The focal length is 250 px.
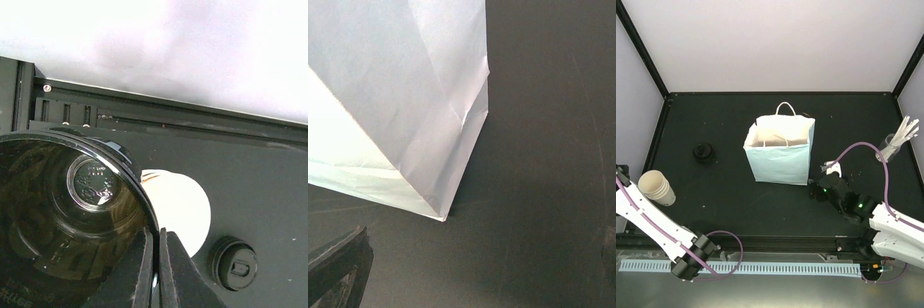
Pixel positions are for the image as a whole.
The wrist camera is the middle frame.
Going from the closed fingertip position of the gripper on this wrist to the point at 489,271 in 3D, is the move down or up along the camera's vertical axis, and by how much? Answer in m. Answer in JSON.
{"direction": "down", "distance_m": 0.051}

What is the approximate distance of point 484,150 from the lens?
0.220m

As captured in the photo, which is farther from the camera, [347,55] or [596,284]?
[596,284]

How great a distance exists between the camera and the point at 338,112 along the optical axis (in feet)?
0.275

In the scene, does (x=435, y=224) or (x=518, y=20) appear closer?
(x=435, y=224)

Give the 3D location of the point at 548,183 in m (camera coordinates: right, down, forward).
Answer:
(0.070, 0.024, 0.199)

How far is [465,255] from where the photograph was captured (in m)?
0.187

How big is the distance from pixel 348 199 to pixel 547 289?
17.4cm

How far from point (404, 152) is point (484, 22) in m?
0.107

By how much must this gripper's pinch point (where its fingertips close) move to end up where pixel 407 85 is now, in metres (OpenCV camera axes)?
(-0.033, -0.063, 0.015)

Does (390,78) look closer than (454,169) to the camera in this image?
Yes

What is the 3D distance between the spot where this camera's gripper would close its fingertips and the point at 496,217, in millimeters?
102

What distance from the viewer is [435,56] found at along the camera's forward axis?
126 mm

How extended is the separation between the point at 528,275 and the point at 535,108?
142 millimetres

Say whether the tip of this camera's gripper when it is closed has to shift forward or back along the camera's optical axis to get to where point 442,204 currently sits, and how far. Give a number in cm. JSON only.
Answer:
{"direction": "forward", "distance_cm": 8.4}

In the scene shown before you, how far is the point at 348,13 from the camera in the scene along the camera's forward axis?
0.076m

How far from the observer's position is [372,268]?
194 mm

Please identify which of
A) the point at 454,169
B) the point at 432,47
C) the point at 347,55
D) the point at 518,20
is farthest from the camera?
the point at 518,20

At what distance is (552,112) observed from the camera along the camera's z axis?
0.740 ft

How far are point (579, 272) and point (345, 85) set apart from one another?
181 mm

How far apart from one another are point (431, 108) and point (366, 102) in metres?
0.046

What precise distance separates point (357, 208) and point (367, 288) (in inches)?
2.50

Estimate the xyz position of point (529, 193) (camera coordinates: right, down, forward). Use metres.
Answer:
(0.054, 0.032, 0.198)

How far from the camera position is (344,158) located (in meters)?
0.117

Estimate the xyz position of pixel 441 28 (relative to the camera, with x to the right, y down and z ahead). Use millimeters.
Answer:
(-10, -62, 124)

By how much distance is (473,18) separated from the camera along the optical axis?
152 millimetres

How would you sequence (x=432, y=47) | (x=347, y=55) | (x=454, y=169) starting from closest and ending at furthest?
(x=347, y=55) → (x=432, y=47) → (x=454, y=169)
